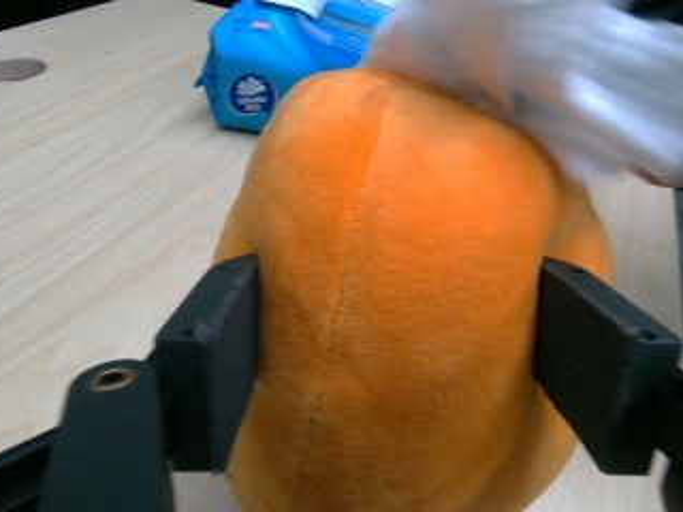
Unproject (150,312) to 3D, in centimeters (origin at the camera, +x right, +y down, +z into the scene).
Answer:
(-8.9, 2.6, 21.7)

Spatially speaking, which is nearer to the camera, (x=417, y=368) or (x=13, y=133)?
(x=417, y=368)

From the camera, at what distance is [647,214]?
0.998ft

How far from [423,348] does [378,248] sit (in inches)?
0.74

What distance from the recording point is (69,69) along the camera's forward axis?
39.8cm

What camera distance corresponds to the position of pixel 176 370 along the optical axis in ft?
0.22

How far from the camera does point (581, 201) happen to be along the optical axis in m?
0.10

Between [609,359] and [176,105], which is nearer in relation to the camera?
[609,359]

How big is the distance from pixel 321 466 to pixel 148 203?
0.753 feet

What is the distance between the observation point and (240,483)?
98 mm

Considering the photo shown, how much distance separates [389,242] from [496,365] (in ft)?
0.10

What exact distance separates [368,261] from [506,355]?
3.1 centimetres

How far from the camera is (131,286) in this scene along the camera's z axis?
0.23 m

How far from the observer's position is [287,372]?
0.280 feet

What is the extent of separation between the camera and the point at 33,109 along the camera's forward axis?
0.34 meters

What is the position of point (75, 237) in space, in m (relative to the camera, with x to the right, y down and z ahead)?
(-0.142, -0.010, 0.249)

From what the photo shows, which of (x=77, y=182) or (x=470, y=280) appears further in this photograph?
(x=77, y=182)

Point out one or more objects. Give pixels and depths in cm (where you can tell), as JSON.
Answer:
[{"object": "ball", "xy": [402, 289], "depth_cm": 8.0}, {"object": "wipe", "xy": [583, 73]}]
